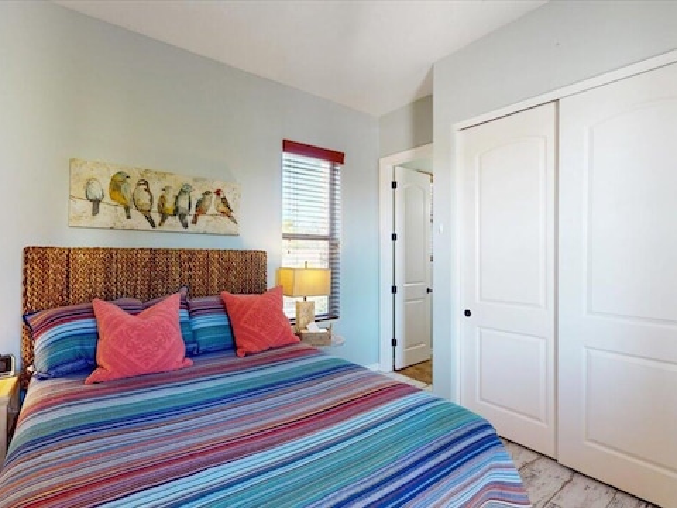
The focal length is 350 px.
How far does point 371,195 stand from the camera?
12.8ft

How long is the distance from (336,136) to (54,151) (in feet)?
7.86

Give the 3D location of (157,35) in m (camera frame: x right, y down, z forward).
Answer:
(-1.30, -1.56, 2.41)

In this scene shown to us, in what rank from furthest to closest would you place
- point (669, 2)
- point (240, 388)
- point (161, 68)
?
point (161, 68)
point (669, 2)
point (240, 388)

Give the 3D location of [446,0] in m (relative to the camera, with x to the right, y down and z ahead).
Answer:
(0.65, -1.56, 2.21)

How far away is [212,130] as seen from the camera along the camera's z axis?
8.91ft

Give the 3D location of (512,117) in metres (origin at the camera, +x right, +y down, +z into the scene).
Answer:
(1.18, -0.94, 2.51)

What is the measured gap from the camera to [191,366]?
1.79 metres

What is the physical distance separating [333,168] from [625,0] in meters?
2.32

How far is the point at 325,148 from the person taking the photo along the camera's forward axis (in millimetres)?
3476

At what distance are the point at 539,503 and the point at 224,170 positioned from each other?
2.93 m

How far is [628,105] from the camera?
2.03 metres

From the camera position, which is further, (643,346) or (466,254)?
(466,254)

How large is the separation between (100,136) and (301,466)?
234 cm

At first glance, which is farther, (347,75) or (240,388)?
(347,75)

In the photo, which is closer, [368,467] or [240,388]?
[368,467]

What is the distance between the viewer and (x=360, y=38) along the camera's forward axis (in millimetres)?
2559

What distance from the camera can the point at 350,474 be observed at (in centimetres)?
95

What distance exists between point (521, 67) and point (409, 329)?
9.03 ft

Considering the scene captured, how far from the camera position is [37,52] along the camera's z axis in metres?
1.98

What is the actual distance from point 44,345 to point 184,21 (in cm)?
215

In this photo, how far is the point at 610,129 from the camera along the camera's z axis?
209 cm

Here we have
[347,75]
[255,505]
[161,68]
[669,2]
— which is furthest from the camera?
[347,75]
